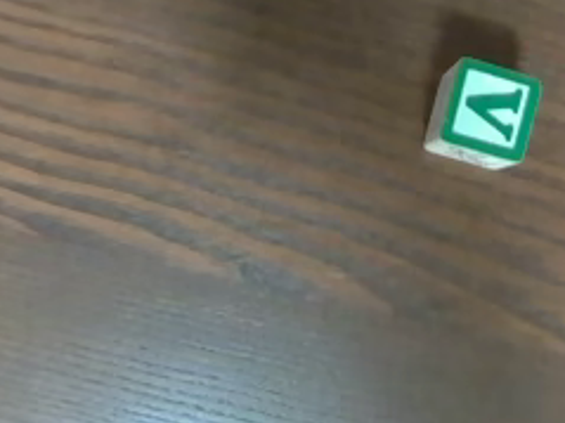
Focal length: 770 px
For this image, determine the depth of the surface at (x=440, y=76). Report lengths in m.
Somewhere near 0.290 metres.
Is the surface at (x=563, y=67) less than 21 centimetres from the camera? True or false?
False
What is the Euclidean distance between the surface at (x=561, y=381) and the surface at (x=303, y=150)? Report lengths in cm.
About 13.4 centimetres.
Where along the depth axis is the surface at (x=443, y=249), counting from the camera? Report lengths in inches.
I'd say 11.4 inches.
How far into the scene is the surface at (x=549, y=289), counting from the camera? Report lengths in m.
The depth is 0.288 metres.
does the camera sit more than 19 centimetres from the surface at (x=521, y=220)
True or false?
True
